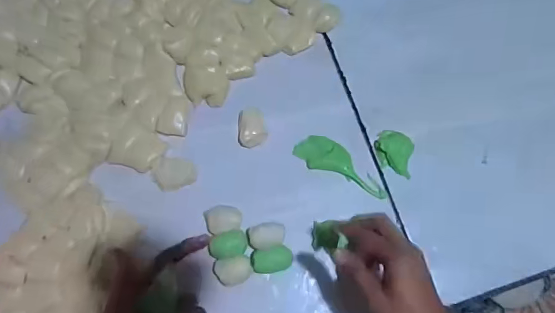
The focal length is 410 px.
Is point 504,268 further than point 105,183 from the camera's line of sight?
Yes

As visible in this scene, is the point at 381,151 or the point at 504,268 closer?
the point at 381,151

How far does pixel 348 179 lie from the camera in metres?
0.512

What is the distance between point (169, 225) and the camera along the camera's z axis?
489 mm

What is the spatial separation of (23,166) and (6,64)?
148mm

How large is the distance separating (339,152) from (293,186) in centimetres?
7.1

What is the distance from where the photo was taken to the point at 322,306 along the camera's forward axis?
0.468 m

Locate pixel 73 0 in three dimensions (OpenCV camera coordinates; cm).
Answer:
(-27.8, -21.1, 56.1)

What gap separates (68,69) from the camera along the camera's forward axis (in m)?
0.535

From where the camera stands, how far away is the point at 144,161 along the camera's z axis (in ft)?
1.672

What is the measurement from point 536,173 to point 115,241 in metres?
0.669

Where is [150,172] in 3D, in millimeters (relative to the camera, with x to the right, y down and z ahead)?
(-157, 20, 509)

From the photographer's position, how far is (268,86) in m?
0.540

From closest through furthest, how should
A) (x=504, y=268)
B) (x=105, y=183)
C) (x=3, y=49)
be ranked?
1. (x=105, y=183)
2. (x=3, y=49)
3. (x=504, y=268)

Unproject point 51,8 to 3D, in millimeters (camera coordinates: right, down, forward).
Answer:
(-306, -200, 559)

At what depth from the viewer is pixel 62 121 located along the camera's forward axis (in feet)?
1.677

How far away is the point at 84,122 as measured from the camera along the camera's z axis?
510mm

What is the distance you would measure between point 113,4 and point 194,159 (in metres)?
0.247

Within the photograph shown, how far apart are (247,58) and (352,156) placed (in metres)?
0.190

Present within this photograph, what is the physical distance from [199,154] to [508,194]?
56.0cm

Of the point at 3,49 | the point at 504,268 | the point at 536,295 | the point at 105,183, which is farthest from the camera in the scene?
the point at 536,295

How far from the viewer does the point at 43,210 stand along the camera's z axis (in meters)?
0.478

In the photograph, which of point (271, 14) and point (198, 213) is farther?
point (271, 14)
